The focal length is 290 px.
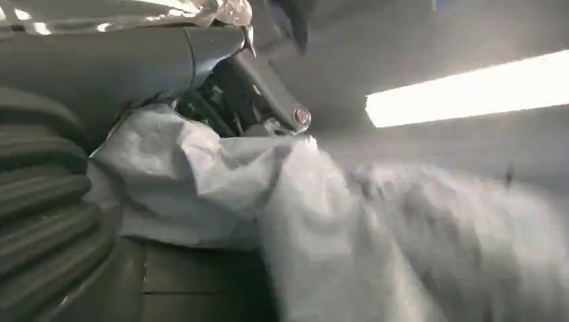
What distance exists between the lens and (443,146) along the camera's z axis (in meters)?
2.12

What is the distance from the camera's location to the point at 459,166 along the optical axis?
1.99 m

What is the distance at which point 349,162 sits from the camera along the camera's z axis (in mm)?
2557

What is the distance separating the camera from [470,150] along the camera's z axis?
2.00m

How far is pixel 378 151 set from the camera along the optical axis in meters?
2.42
